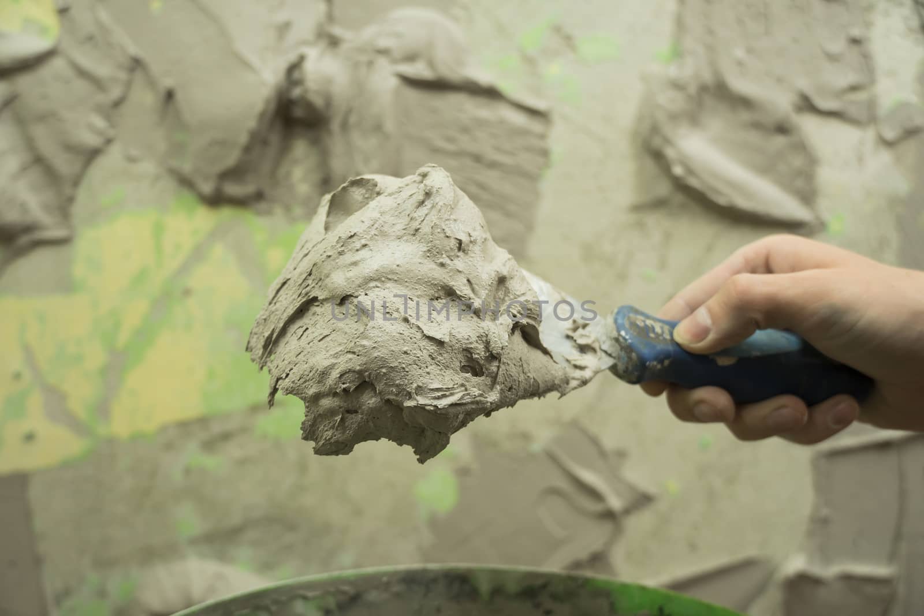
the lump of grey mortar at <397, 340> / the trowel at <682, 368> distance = 15.9 cm.
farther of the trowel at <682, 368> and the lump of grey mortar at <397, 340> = The trowel.
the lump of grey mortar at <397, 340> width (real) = 11.2 cm.
